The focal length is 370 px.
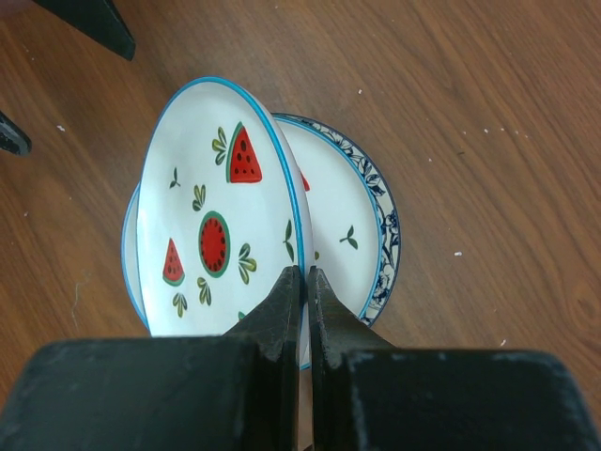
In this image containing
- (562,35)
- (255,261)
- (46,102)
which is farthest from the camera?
(46,102)

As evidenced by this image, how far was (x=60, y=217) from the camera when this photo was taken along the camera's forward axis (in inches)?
13.57

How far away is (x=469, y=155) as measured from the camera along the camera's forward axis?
0.323 m

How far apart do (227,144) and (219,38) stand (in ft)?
0.614

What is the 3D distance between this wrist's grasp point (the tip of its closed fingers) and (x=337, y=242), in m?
0.147

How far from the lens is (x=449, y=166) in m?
0.324

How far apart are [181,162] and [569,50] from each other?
0.342 m

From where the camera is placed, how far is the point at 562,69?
0.320 meters

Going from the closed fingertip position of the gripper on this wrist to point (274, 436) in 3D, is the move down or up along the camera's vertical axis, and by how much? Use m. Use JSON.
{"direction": "down", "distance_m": 0.017}

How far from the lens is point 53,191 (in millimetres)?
346

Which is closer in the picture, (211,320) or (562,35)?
(211,320)

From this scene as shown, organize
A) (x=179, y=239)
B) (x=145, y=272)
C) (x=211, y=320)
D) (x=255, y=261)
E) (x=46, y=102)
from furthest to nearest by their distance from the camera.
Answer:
(x=46, y=102)
(x=145, y=272)
(x=179, y=239)
(x=211, y=320)
(x=255, y=261)

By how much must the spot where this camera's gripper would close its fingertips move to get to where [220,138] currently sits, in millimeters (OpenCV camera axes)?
(-49, -71, 63)

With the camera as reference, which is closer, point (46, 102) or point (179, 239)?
point (179, 239)

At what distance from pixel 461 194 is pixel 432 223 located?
35 millimetres

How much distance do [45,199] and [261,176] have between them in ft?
0.910

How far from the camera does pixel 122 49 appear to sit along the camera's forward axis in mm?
224

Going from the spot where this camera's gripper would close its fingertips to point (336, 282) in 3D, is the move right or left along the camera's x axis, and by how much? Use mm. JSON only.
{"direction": "right", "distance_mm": 24}

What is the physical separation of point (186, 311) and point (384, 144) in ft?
0.704

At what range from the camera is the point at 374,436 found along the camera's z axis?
29mm

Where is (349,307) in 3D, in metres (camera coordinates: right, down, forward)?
(0.032, 0.058, 0.283)

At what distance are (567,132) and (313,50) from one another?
0.236 m

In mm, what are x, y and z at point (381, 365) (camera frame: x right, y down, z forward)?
(7, 12, 33)

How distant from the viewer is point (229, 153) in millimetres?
207

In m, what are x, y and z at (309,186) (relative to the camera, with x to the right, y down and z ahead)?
(0.001, -0.036, 0.299)

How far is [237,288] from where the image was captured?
0.686 feet

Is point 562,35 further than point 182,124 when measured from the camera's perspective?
Yes
